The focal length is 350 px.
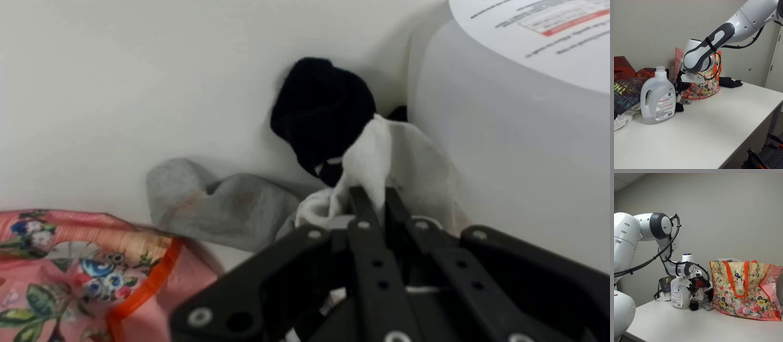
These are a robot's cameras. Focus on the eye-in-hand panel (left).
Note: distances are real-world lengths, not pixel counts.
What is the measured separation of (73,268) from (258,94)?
0.516 feet

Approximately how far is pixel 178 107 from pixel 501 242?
20.2 centimetres

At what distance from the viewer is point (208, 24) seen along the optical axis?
0.679ft

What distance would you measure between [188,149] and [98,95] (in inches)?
2.51

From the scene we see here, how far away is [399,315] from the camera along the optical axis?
7.6 centimetres

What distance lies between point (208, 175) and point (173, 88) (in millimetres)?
72

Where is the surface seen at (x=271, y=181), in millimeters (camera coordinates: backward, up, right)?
(-279, -7, -28)

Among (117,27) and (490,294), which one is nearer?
(490,294)

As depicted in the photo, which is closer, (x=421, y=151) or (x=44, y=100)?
(x=421, y=151)

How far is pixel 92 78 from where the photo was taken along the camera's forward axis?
0.214 meters

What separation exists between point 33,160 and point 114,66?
93 mm

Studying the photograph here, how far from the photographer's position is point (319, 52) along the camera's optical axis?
0.227m

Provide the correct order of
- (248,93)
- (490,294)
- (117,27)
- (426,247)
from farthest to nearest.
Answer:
(248,93), (117,27), (426,247), (490,294)

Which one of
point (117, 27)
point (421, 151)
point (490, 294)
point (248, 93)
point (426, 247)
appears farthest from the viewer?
point (248, 93)

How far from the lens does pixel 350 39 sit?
226mm

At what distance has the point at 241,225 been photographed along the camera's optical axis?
0.241m

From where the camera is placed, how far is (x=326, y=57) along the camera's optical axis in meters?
0.230

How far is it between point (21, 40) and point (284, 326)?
0.705ft

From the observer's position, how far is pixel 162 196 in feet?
0.786

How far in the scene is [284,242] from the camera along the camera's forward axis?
0.379 feet

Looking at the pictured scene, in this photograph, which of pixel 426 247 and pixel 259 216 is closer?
pixel 426 247

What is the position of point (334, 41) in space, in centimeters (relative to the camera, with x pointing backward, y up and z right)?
(-22.5, 8.5, 1.8)

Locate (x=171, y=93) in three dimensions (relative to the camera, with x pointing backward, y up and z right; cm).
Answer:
(-22.7, 5.2, -8.8)
